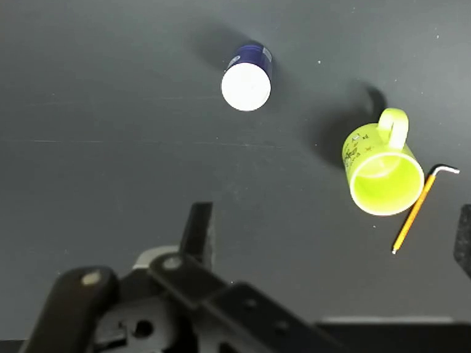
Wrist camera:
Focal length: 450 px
Operator: Determine the physical width of the cup at pixel column 387, row 186.
A. 0.167 meters
B. 0.081 meters
C. 0.039 meters
Robot: B
Operator: Okay, and how long is the cup at pixel column 387, row 186?
A. 0.078 meters
B. 0.123 meters
C. 0.050 meters
Robot: B
Operator: Please report the distance between the lens and the cup at pixel column 387, row 186.
A. 1.269 meters
B. 0.273 meters
C. 0.589 meters
D. 2.738 meters
Robot: C
